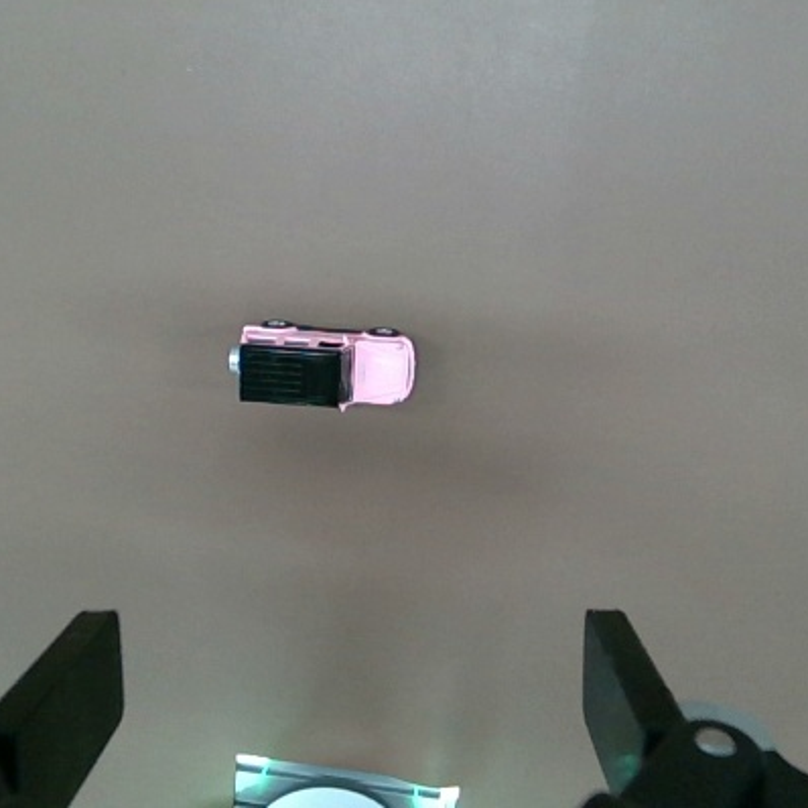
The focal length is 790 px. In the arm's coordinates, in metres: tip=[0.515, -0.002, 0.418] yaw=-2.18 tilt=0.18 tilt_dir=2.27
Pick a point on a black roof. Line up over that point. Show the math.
Black roof: at (287, 376)
Spot straight below the gripper: (416, 262)
Error right in the image ~ -0.089 m
Error up in the image ~ -0.070 m
Image right, in the arm's axes = (cos(yaw), sin(yaw)) = (cos(-2.18), sin(-2.18)) = (-0.572, -0.820)
Image up, in the arm's axes = (-sin(yaw), cos(yaw)) = (0.820, -0.572)
Move = error right * image right + error up * image up = -0.089 * (-0.572, -0.820) + (-0.070) * (0.820, -0.572) = (-0.006, 0.113) m
New position = tip + move = (0.515, -0.002) + (-0.006, 0.113) = (0.509, 0.111) m
Distance to move = sqrt((-0.006)**2 + 0.113**2) = 0.113 m
Already lined up (within 0.02 m)? 0.113 >= 0.02, so no
